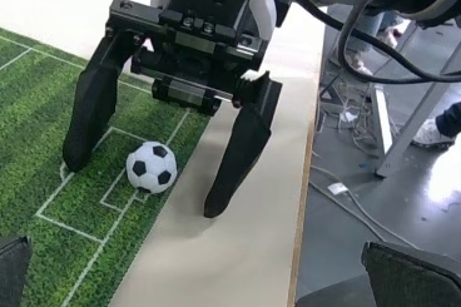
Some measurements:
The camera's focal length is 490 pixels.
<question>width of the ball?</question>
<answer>22 mm.</answer>
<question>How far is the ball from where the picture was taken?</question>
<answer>212 mm.</answer>
